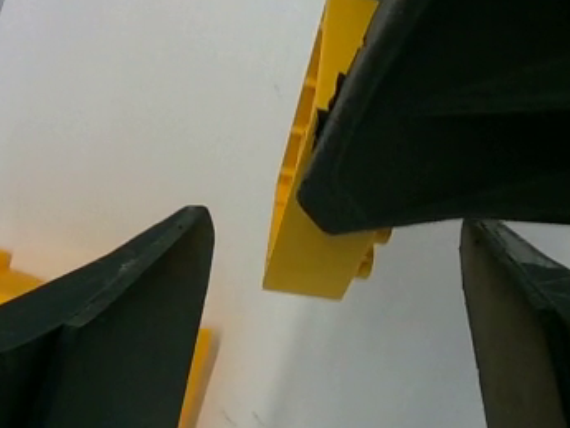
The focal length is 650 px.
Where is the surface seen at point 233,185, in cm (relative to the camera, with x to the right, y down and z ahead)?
(-2.7, -1.6, 36.0)

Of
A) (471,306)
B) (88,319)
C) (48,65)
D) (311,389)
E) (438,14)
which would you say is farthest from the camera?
(48,65)

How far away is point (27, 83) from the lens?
1.299 ft

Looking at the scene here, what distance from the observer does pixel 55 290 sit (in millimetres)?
104

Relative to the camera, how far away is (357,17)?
115 mm

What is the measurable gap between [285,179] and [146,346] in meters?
0.051

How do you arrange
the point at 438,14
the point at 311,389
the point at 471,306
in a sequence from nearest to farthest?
the point at 438,14 < the point at 471,306 < the point at 311,389

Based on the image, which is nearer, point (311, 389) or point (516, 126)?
point (516, 126)

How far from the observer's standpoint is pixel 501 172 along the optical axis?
0.094 metres

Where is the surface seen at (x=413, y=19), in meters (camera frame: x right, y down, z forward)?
(0.015, -0.023, 0.072)

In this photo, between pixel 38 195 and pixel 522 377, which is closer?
pixel 522 377

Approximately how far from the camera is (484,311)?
0.123 m

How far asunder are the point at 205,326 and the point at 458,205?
284mm

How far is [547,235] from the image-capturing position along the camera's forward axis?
31.1cm

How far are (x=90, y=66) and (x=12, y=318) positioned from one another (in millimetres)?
316

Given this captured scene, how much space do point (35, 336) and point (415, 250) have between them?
0.266m

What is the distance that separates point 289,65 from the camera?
348 millimetres

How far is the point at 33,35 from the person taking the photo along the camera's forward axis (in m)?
0.393

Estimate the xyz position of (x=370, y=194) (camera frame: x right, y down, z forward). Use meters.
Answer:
(0.014, -0.003, 0.102)

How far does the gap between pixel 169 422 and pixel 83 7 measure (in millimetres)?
315

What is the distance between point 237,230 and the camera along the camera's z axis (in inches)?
14.17

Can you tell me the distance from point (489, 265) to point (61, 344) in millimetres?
72
